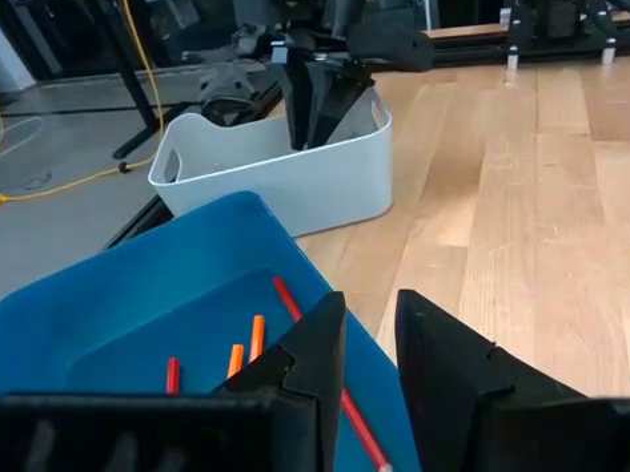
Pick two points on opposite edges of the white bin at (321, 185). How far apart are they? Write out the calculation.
Actual size: about 18.0 cm
Opposite edges: (154, 186), (390, 155)
Size in the image = sqrt((390 - 154)^2 + (186 - 155)^2) = 238 px
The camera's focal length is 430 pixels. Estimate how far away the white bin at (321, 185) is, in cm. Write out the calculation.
Distance = focal length * actual size / size in the image = 430 * 18.0 / 238 = 32.5 cm
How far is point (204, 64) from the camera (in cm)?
318.8
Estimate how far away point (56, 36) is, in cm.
353.6
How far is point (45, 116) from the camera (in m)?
3.572
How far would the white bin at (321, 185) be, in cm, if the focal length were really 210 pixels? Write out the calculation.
Distance = focal length * actual size / size in the image = 210 * 18.0 / 238 = 15.9 cm
